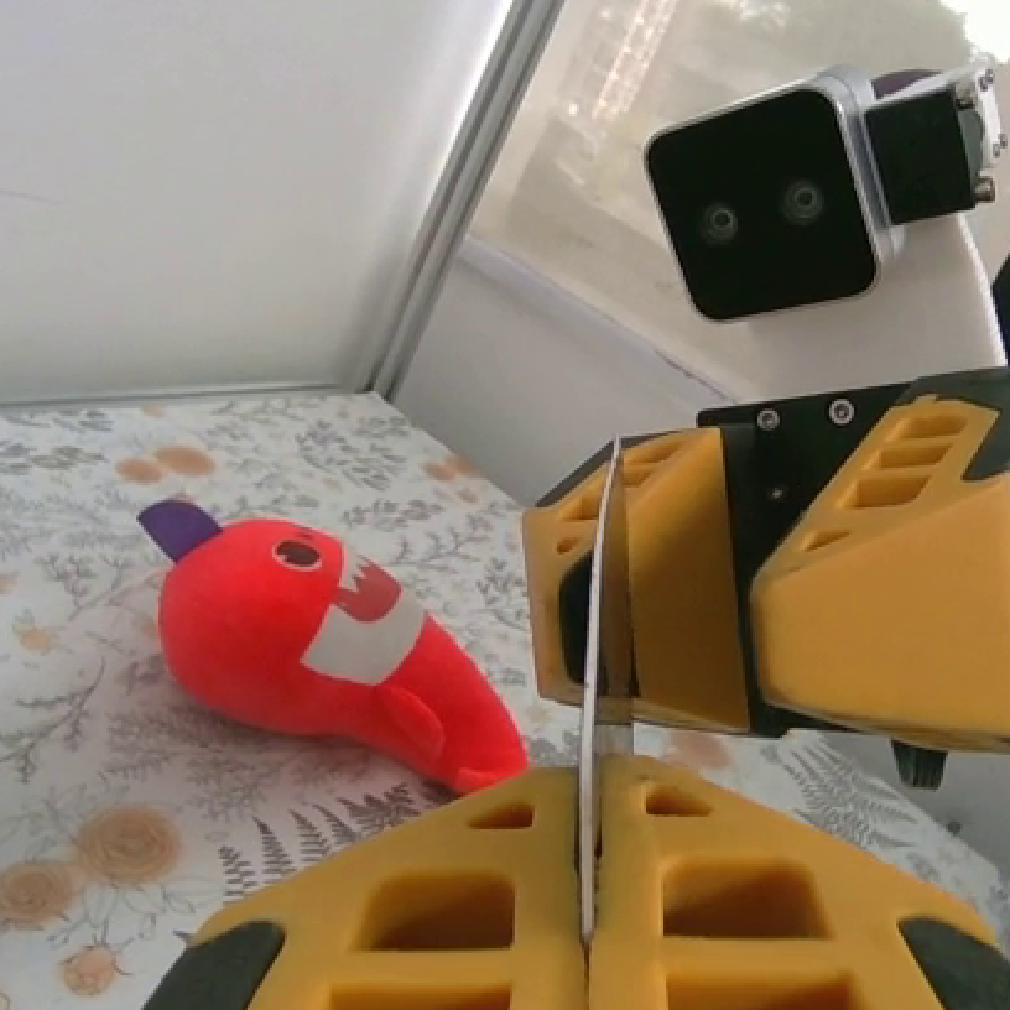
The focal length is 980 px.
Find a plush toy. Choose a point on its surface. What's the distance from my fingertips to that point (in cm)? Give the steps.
Where the fingertips would meet: pixel (588, 811), depth ≈ 9.3 cm
Plush toy: pixel (290, 634), depth ≈ 43.3 cm
Forward = object depth − fingertip depth = 43.3 − 9.3 = 34.0 cm
Right of the fingertips ≈ -12.6 cm
Down from the fingertips ≈ 4.8 cm
Straight-line distance = √(forward² + right² + down²) = √(34.0² + (-12.6)² + 4.8²) = 36.6 cm
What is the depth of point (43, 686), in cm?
45.2
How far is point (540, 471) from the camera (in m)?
0.95
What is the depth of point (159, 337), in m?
0.77
